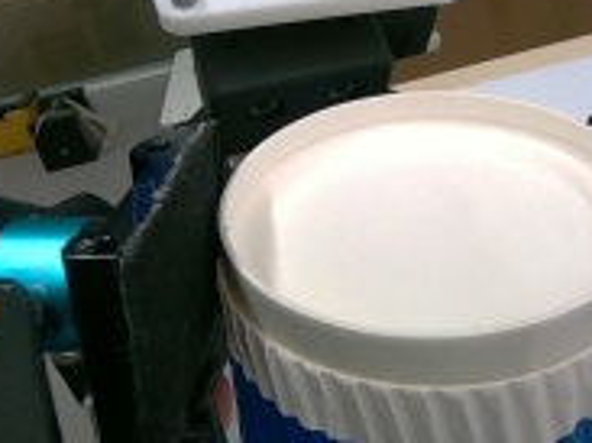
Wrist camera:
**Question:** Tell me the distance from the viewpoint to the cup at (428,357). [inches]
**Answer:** Roughly 3.0 inches.

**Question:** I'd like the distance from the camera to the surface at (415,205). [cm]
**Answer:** About 9.6 centimetres.

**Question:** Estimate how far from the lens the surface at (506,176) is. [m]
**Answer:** 0.100 metres from the camera.

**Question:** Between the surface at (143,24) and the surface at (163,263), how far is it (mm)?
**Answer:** Just about 2712 millimetres.

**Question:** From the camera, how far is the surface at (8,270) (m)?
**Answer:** The surface at (8,270) sits about 0.086 metres away.

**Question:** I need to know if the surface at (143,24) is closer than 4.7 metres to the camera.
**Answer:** yes

